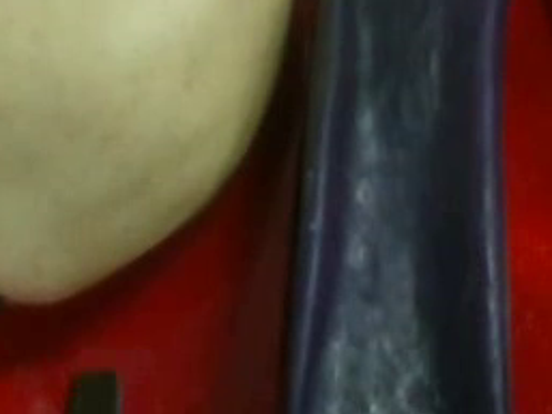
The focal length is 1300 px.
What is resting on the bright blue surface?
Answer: The surface is red, not blue; a pale rounded object and a long dark object are on it.
Camera-to-spot at (452, 112) range in millimeters?
Answer: 209 millimeters
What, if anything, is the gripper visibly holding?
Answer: Nothing is visibly held by the gripper.
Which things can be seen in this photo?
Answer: A pale, potato-like object, a dark purple, eggplant-like object and a red surface.
